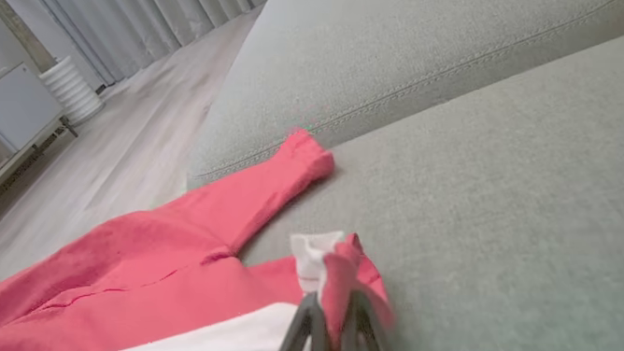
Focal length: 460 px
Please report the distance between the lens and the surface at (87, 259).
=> 309 millimetres from the camera.
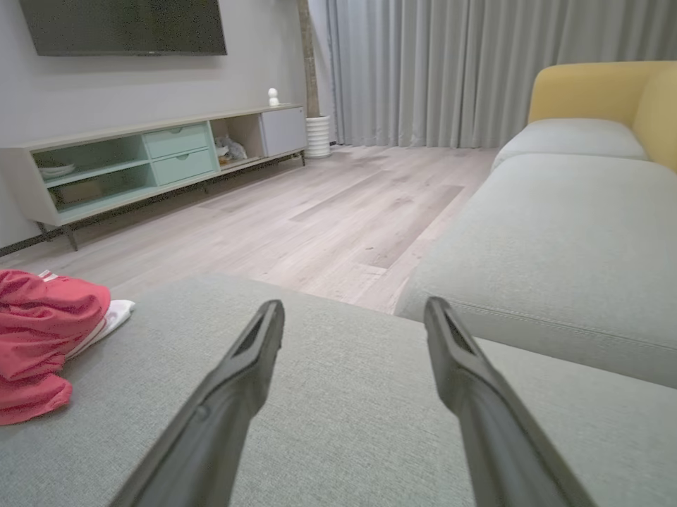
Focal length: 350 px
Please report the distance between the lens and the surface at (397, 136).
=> 3783 millimetres from the camera.
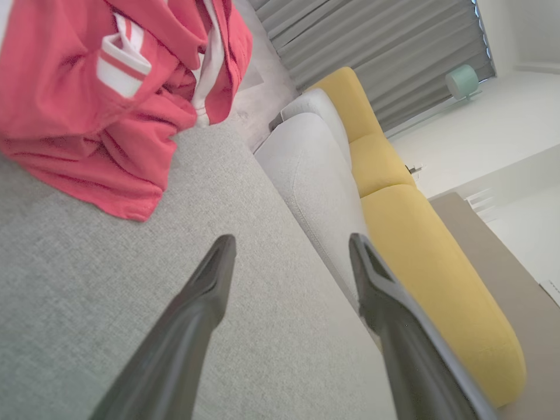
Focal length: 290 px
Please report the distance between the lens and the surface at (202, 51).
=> 199 millimetres from the camera.
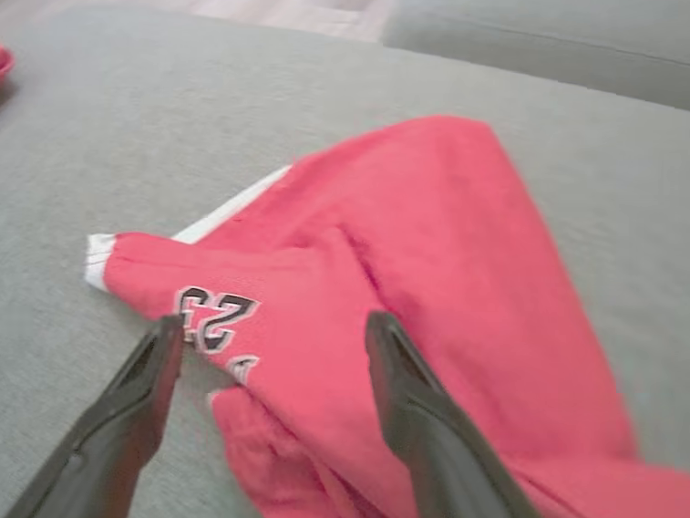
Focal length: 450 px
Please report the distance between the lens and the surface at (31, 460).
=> 177 millimetres from the camera.
